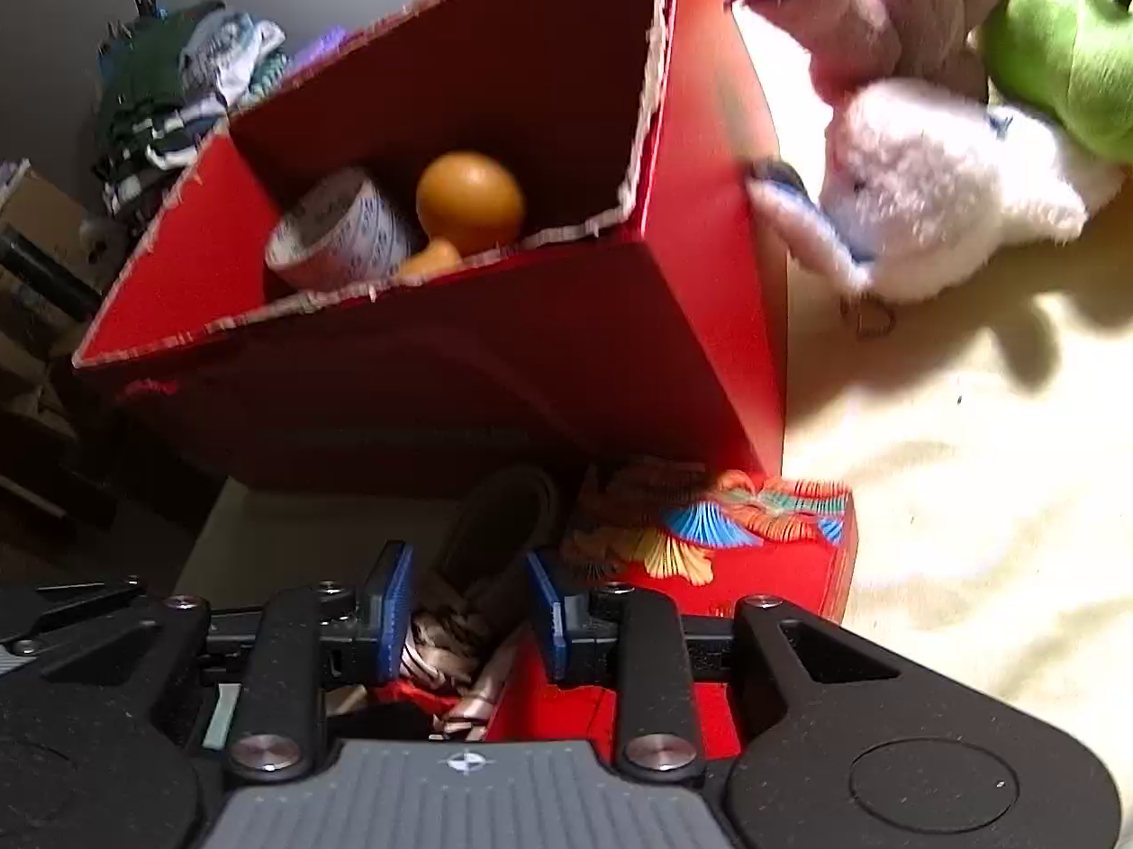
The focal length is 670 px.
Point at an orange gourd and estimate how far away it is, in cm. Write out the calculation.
Position in the image: (469, 197)
Endpoints: (417, 214), (521, 188)
Apparent size = sqrt((521 - 417)^2 + (214 - 188)^2) = 107 px
Physical size ≈ 5.6 cm
Distance from the camera = focal length * physical size / apparent size = 670 * 5.6 / 107 = 35.1 cm
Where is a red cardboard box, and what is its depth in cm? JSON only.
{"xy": [562, 341], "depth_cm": 16.0}
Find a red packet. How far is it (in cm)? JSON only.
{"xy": [760, 539], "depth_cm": 16.2}
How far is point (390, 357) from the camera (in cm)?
19.1
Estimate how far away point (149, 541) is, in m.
1.962
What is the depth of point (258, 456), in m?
0.315
